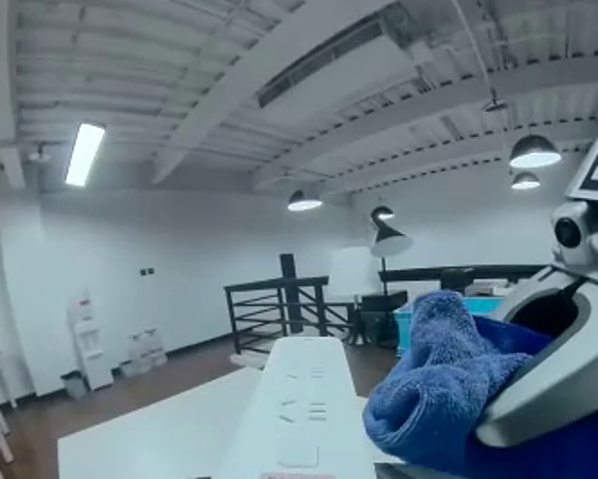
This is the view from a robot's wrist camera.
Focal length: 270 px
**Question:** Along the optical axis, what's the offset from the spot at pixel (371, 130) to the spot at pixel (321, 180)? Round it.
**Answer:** Approximately 2.6 meters.

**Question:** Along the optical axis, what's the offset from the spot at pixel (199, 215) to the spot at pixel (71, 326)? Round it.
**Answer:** Approximately -1.8 meters.

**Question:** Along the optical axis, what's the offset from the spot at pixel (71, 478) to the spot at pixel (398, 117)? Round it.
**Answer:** Approximately 3.2 meters.

